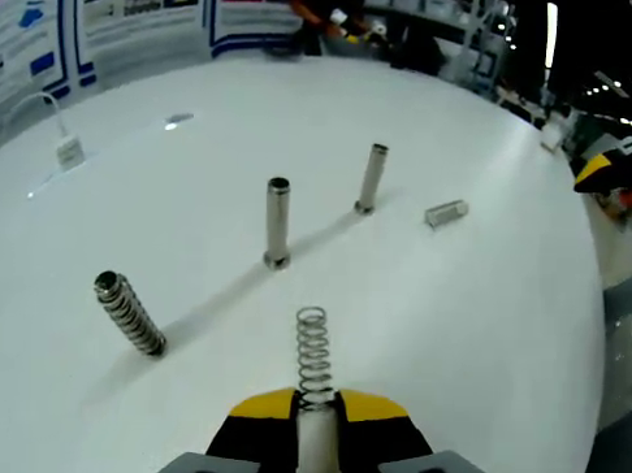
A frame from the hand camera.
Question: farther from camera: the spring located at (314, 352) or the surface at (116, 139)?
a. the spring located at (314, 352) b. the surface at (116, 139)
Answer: b.

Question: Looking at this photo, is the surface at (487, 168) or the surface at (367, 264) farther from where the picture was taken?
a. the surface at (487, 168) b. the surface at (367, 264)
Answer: a.

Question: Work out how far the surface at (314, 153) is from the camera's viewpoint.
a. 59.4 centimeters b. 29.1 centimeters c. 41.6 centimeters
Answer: b.

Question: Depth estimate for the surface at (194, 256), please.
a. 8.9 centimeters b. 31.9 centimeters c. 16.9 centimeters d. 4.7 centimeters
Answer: c.

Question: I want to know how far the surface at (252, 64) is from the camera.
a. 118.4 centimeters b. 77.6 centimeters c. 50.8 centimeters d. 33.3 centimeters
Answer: b.

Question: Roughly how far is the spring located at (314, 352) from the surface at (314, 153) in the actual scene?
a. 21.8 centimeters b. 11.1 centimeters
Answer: a.

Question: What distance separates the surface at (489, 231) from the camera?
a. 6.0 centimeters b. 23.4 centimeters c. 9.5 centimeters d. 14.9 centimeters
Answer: b.

